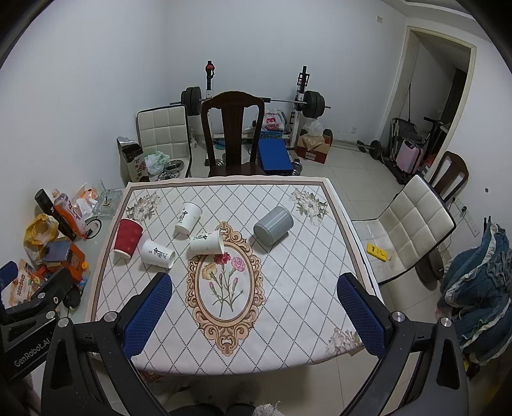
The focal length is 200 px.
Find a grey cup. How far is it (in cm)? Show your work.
Pixel: (278, 221)
Edges: (258, 239), (289, 212)
Size in the image = sqrt((289 - 258)^2 + (239 - 212)^2) = 41 px
True size ≈ 12.4 cm
Distance from the camera = focal length * true size / size in the image = 200 * 12.4 / 41 = 60.5 cm
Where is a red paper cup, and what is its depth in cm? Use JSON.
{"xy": [130, 230], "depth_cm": 52.9}
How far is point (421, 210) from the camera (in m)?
0.785
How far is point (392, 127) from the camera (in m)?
2.237
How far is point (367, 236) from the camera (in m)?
1.024
